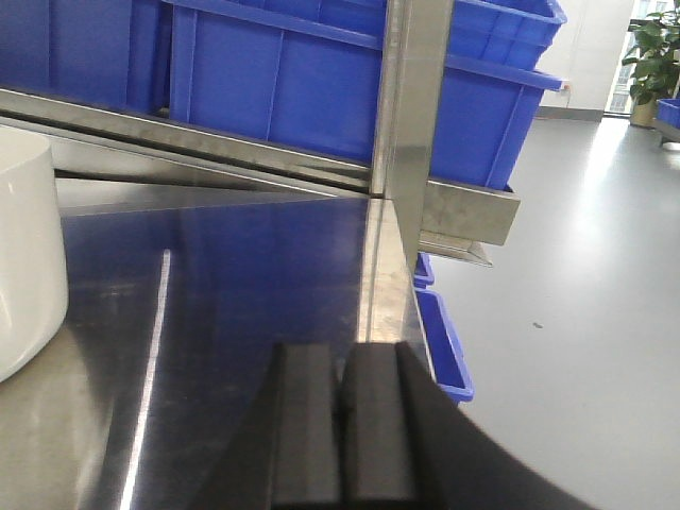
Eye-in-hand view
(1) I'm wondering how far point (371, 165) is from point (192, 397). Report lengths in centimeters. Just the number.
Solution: 40
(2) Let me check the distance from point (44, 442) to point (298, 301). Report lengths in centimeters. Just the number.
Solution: 19
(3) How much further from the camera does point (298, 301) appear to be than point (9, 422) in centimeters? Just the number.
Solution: 14
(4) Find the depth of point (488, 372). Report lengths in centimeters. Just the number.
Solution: 162
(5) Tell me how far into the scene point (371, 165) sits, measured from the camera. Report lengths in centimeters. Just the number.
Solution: 63
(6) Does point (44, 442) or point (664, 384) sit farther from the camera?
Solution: point (664, 384)
